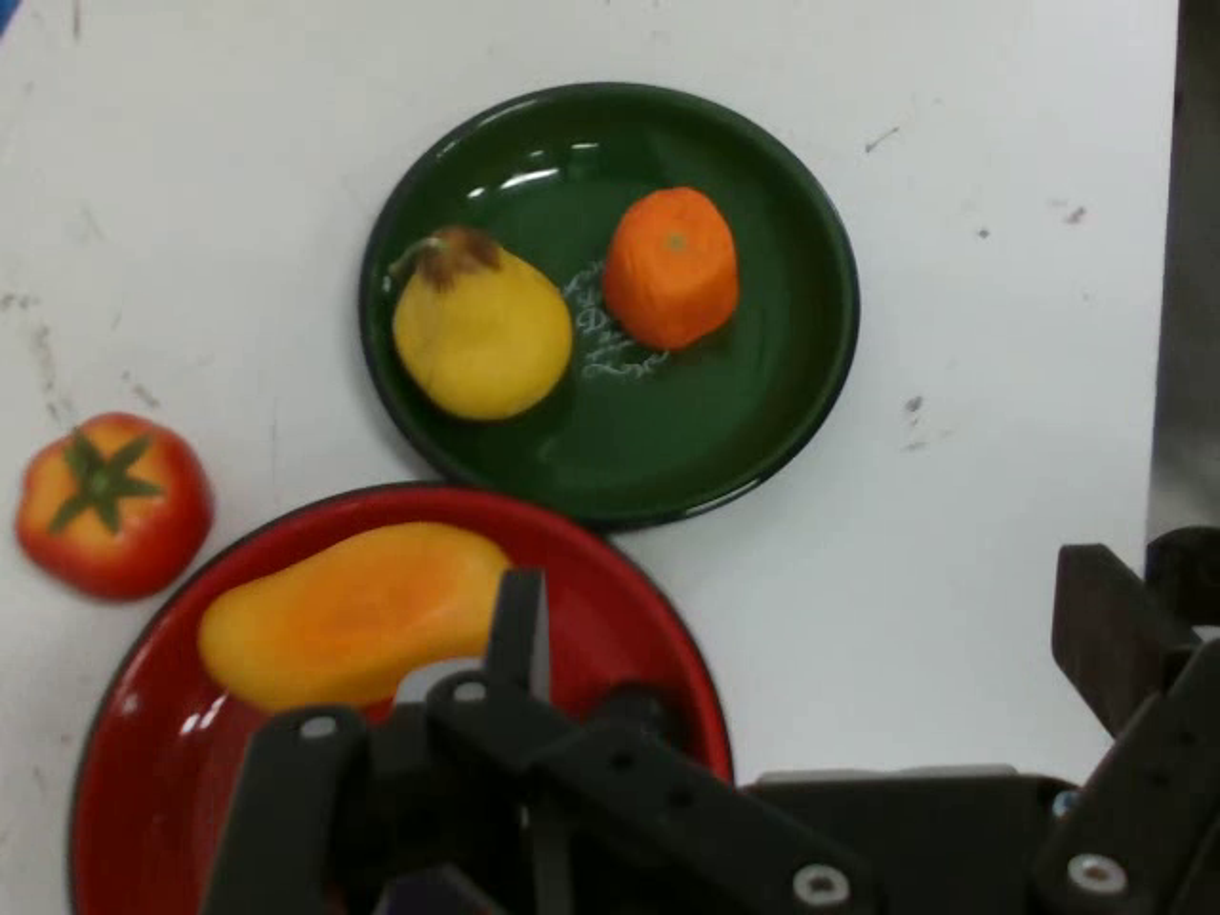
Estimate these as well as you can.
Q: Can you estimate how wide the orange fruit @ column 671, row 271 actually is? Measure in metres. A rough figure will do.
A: I'd say 0.06 m.
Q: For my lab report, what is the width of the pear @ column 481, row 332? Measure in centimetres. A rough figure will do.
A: Close to 7 cm.
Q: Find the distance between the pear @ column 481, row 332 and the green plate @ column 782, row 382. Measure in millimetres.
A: Looks like 144 mm.
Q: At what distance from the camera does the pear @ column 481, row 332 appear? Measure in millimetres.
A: Approximately 461 mm.
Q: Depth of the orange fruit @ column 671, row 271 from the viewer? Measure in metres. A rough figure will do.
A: The orange fruit @ column 671, row 271 sits about 0.50 m away.
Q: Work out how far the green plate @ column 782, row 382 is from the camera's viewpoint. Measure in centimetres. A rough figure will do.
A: Close to 52 cm.
